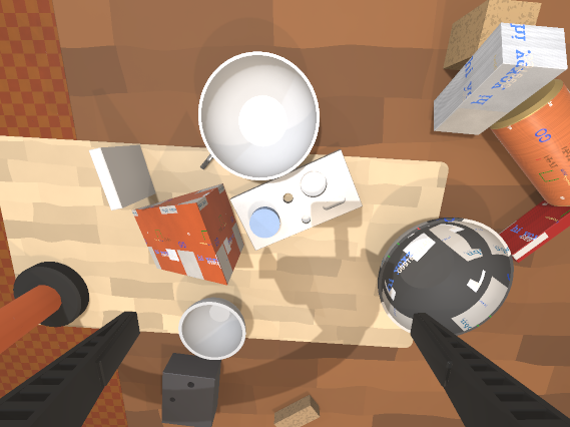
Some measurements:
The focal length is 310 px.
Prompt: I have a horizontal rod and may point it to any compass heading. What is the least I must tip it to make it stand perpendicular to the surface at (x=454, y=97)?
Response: about 0 degrees

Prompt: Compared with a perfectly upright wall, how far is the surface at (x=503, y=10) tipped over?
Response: about 90 degrees

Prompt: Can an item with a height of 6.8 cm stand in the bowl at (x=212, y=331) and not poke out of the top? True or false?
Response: false

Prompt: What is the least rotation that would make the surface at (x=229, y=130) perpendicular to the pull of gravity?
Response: about 41 degrees

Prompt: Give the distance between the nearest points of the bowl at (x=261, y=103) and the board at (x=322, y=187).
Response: about 1.6 cm

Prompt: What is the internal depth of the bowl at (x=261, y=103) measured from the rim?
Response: about 4.9 cm

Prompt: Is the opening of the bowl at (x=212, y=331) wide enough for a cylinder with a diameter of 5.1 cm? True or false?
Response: true

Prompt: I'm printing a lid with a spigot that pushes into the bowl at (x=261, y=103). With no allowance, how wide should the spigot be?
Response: about 11.5 cm

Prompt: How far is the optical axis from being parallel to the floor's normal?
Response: about 14 degrees

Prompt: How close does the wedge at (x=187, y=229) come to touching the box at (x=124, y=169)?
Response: about 1.1 cm

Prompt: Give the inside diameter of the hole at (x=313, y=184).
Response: about 3.2 cm

